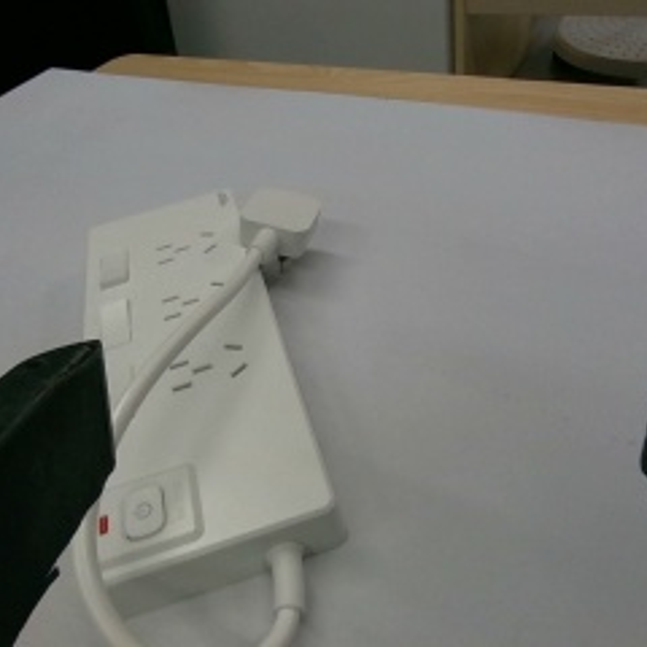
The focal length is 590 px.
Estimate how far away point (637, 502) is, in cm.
19.3
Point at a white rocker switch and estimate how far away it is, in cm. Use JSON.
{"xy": [144, 508], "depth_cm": 19.2}
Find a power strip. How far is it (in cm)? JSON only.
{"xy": [217, 489], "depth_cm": 19.4}
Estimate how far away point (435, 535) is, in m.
0.20
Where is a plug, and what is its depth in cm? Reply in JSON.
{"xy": [281, 208], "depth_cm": 29.0}
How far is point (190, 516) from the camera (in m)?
0.19
